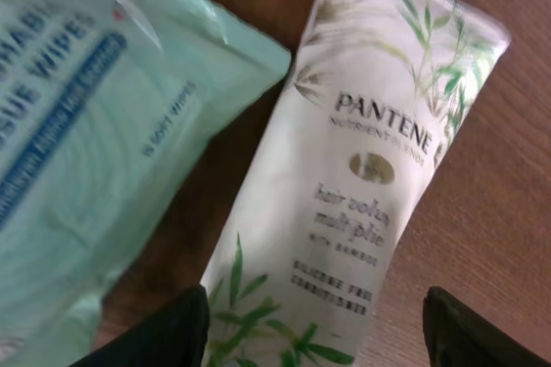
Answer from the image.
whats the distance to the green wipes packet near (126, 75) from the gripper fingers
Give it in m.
~0.075 m.
